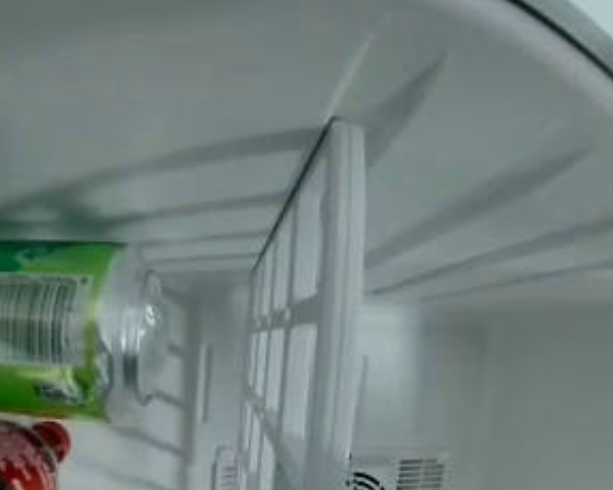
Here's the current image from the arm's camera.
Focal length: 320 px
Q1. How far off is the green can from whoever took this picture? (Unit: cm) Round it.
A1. 7 centimeters

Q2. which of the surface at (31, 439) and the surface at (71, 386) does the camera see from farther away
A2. the surface at (31, 439)

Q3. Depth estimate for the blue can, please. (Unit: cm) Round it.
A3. not found

